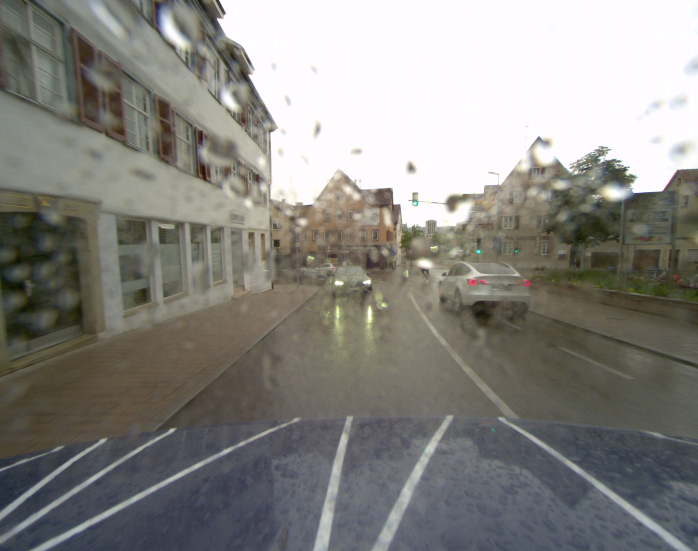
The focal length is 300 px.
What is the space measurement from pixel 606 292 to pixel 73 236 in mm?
15187

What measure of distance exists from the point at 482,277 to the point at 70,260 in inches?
345

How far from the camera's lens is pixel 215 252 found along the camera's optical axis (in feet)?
36.6

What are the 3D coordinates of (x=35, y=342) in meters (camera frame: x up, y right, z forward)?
(-1.05, -4.91, 4.69)

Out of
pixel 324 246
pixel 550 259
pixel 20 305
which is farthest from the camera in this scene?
pixel 324 246

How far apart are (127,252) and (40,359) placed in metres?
2.53

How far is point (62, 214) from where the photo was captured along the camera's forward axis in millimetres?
4844

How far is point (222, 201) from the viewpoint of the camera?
36.0 ft

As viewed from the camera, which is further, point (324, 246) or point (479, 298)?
point (324, 246)

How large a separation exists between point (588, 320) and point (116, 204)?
11.8m

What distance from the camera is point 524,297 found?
715 cm

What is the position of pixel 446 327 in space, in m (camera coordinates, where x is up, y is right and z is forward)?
(-1.34, 2.52, 7.70)

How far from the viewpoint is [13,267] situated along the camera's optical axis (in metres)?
4.34

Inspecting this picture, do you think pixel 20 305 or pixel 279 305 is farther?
pixel 279 305

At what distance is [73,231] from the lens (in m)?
5.17

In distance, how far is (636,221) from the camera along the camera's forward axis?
10.1 meters

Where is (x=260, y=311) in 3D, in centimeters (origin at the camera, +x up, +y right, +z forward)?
(-123, -303, 1017)

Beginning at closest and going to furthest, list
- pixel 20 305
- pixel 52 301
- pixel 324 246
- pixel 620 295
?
pixel 20 305
pixel 52 301
pixel 620 295
pixel 324 246

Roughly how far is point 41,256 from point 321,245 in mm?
38620

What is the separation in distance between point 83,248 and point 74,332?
1504 millimetres

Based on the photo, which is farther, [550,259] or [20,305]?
[550,259]

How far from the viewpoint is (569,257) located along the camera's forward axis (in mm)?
34661

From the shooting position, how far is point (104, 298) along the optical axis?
5.74m
